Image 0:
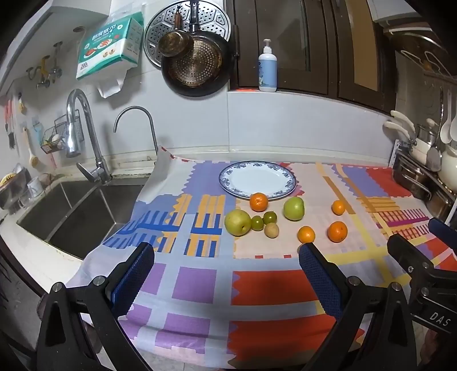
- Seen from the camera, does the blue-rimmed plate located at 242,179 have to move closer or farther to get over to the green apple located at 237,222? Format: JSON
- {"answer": "closer"}
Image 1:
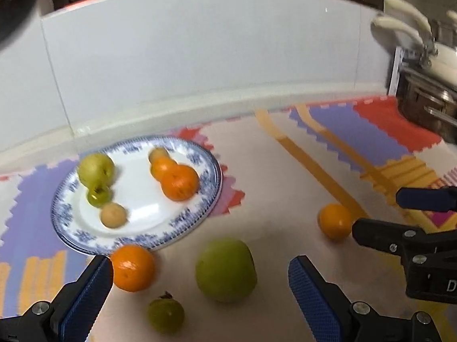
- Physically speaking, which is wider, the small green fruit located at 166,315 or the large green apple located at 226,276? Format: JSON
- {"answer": "large green apple"}
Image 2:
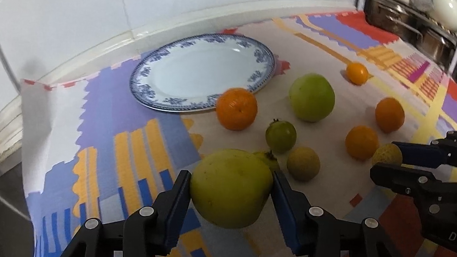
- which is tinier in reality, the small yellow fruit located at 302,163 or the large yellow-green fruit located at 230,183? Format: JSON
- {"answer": "small yellow fruit"}
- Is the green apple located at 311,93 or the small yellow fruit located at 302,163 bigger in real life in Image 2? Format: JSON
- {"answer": "green apple"}
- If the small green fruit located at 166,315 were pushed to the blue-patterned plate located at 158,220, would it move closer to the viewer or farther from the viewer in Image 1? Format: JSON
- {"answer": "farther"}
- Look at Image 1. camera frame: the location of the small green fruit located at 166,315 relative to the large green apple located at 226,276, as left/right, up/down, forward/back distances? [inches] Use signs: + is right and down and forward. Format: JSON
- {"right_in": -1.7, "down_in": 1.2, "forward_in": -0.1}
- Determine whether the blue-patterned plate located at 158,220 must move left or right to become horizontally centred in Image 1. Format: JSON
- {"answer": "right"}
